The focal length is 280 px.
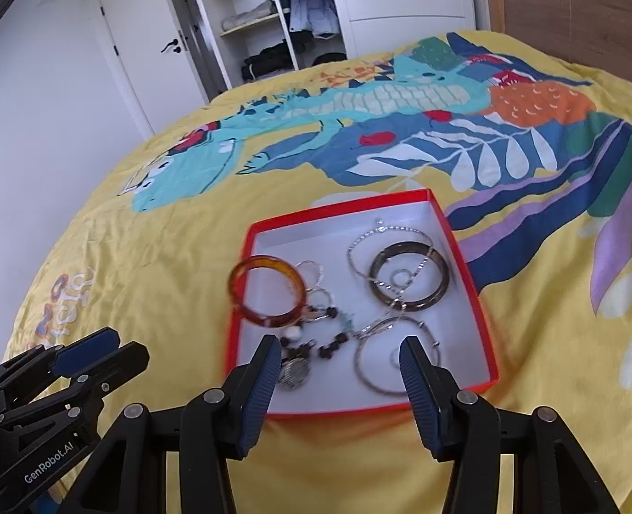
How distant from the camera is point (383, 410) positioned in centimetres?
16.7

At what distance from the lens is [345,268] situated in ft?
0.94

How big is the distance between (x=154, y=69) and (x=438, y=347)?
7.614 ft

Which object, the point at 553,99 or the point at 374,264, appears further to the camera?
the point at 553,99

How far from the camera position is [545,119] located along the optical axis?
12.47 inches

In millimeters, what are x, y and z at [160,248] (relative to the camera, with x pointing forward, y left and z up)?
(412, 254, 16)

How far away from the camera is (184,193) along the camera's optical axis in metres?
0.51

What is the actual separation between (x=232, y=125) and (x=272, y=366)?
763 millimetres

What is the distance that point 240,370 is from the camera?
0.300 feet

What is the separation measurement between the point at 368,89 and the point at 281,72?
1032mm

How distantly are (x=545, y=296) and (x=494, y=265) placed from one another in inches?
2.36

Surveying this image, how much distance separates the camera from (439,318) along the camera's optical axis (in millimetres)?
219

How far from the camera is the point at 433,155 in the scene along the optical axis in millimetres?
361

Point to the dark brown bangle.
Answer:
(408,273)

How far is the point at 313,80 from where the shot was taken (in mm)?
861

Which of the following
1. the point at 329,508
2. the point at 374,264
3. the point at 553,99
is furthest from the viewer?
the point at 553,99

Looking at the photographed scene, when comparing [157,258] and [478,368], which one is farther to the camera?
[157,258]

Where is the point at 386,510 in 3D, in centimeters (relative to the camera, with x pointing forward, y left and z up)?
(12.9, -4.3, -17.0)
